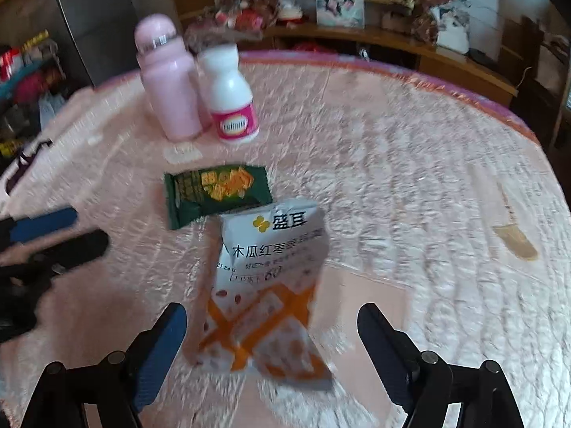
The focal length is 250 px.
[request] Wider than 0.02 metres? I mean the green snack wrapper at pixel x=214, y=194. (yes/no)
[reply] yes
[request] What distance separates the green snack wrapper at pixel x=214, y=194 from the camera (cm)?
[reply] 18.2
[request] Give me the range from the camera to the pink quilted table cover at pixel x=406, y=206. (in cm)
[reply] 18.6
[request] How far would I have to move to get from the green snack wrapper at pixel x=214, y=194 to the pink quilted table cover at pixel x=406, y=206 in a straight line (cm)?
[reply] 15.9
